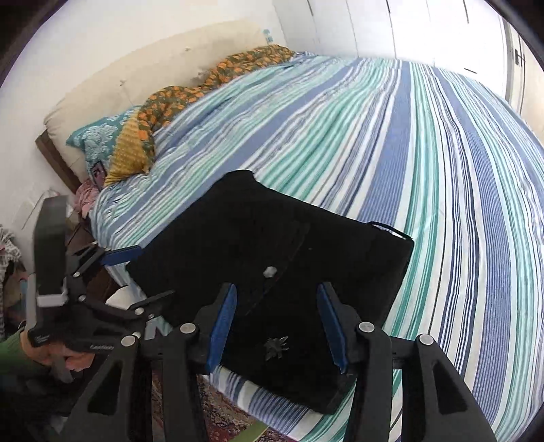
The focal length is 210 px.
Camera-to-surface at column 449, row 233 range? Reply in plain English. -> The surface at column 449, row 233 is at a depth of 22.0 centimetres.
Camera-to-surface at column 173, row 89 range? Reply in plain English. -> The surface at column 173, row 89 is at a depth of 74.5 centimetres.
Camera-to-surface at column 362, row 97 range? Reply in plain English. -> The surface at column 362, row 97 is at a depth of 53.6 centimetres.
